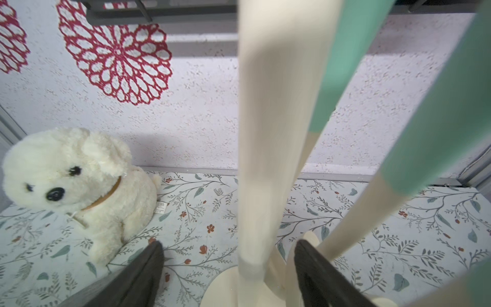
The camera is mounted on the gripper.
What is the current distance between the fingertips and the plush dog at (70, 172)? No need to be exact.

The fingertips are 0.26 m from the plush dog at (70, 172).

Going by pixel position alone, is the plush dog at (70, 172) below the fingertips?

No.

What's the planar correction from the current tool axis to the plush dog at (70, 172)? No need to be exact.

The sideways and vertical offset from the gripper's axis to the plush dog at (70, 172) is 0.22 m to the left and 0.04 m down.

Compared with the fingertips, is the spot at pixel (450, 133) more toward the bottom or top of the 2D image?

The spot at pixel (450, 133) is closer to the top edge than the fingertips.

